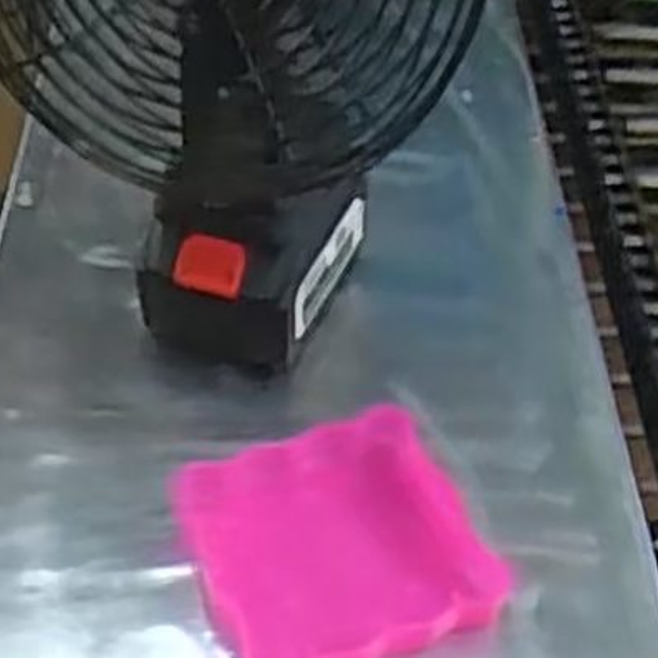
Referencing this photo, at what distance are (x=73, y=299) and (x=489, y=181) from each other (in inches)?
9.18

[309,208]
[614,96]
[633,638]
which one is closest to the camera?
[633,638]

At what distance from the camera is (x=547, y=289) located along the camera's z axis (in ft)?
2.049

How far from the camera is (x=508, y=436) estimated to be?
556mm

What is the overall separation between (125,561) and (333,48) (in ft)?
0.709

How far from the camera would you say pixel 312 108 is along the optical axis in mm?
505

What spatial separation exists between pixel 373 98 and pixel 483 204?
0.196m

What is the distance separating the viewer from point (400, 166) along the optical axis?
69.7 centimetres

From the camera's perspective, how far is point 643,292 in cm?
66.5

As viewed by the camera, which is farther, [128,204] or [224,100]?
[128,204]

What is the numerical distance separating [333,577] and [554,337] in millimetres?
174

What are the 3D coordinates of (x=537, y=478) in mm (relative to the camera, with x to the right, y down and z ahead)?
(90, 64, 541)

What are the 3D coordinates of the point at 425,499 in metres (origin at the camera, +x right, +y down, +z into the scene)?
(0.040, 0.071, 0.527)

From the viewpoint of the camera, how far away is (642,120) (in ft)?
2.503

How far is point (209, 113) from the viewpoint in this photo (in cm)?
51.0

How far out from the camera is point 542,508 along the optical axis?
529mm

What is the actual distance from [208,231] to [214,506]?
120 mm

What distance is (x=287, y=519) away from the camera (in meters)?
0.524

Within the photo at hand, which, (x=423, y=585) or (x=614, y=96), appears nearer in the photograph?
(x=423, y=585)

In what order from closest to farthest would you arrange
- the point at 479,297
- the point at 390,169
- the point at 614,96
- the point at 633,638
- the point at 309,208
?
the point at 633,638 → the point at 309,208 → the point at 479,297 → the point at 390,169 → the point at 614,96

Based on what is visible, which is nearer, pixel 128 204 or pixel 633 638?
pixel 633 638

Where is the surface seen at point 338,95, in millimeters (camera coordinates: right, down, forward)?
(4, -92, 502)

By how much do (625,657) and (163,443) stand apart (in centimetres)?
21.4
